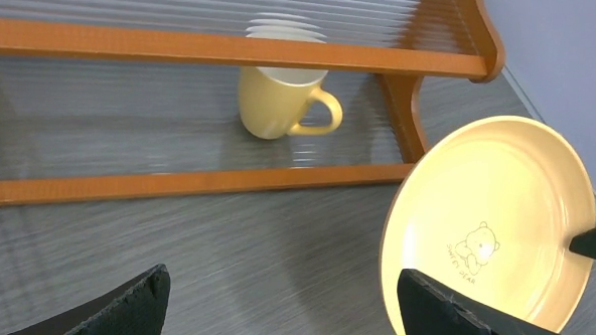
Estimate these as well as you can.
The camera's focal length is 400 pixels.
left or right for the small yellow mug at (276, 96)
The small yellow mug at (276, 96)? left.
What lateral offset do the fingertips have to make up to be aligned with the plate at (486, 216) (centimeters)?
15.8 cm right, approximately.
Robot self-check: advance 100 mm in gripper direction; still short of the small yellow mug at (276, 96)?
yes
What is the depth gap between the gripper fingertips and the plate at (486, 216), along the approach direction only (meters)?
Roughly 0.125 m ahead of the tips.
